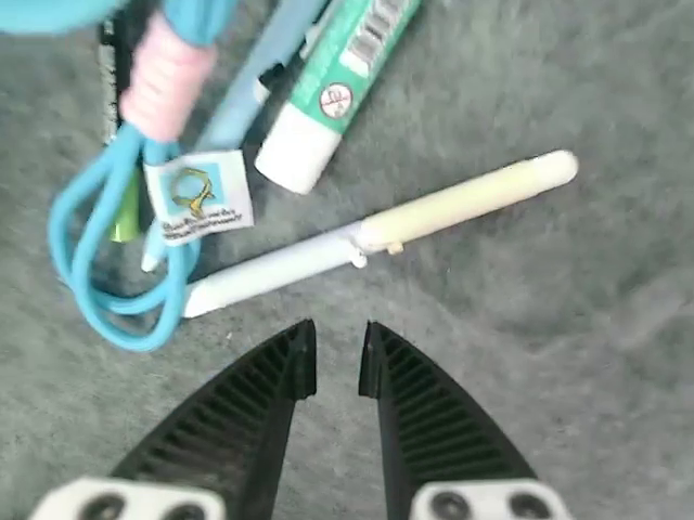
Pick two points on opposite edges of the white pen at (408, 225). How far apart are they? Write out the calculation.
Physical span ≈ 14.1 cm
Edge pixels: (184, 308), (578, 163)
Span in the image = √((578 - 184)² + (308 - 163)²) = 420 px
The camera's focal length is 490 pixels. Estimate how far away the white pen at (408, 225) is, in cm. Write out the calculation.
Depth = focal length × physical span / span in the image = 490 × 14.1 / 420 = 16.4 cm
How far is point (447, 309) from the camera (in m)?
0.178
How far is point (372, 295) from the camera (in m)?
0.176
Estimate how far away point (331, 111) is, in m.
0.142
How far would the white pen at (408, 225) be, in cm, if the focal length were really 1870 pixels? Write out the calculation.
Depth = focal length × physical span / span in the image = 1870 × 14.1 / 420 = 62.8 cm
